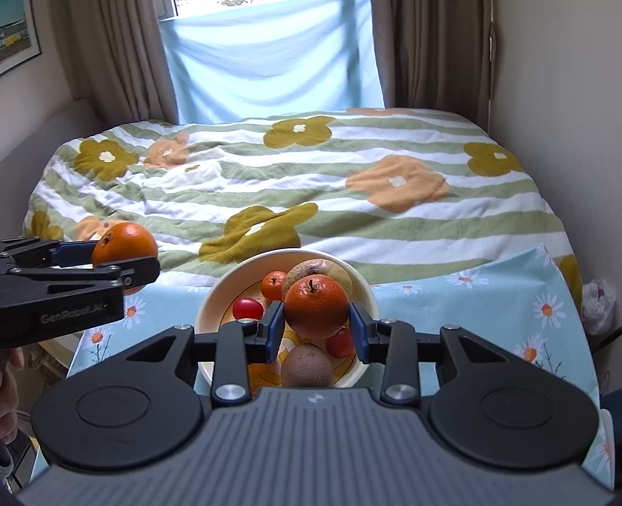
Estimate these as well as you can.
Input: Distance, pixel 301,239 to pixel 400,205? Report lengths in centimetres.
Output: around 26.4 cm
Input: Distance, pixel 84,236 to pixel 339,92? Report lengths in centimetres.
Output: around 133.3 cm
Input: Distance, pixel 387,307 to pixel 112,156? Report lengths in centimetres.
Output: around 127.8 cm
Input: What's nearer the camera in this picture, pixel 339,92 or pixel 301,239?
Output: pixel 301,239
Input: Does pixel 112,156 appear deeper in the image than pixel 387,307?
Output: yes
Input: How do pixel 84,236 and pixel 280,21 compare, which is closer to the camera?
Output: pixel 84,236
